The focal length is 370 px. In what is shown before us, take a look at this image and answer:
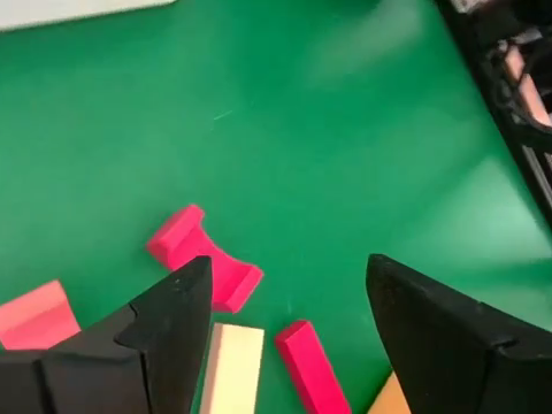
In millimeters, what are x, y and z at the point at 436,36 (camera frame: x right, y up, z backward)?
(181, 194, -434)

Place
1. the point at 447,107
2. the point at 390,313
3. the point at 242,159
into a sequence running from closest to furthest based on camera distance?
the point at 390,313 → the point at 242,159 → the point at 447,107

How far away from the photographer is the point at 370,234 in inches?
12.39

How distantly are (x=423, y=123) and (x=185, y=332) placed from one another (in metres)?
0.370

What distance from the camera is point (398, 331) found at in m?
0.088

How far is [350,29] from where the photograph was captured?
34.8cm

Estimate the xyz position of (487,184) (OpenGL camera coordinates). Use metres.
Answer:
(0.240, 0.025, -0.438)

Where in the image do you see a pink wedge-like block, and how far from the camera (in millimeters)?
(28, 315), 153 millimeters

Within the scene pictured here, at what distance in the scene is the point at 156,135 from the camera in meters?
0.223

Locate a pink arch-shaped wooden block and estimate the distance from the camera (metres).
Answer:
(223, 274), 0.221 metres

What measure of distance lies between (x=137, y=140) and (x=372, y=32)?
0.863ft

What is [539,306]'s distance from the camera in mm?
458

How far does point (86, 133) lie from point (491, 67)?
468 millimetres

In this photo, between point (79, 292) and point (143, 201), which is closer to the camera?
point (79, 292)

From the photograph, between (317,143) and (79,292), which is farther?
(317,143)

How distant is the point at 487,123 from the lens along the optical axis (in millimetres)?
464

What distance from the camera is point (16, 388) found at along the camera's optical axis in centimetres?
3.5

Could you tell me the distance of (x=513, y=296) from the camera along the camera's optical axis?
0.429 metres

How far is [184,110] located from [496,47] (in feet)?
1.372

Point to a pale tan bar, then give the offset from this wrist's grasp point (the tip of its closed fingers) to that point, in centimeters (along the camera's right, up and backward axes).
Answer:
[231,367], offset (-3.0, -7.5, -10.9)

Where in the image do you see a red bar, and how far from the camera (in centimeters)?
(311,367), 24.7 centimeters
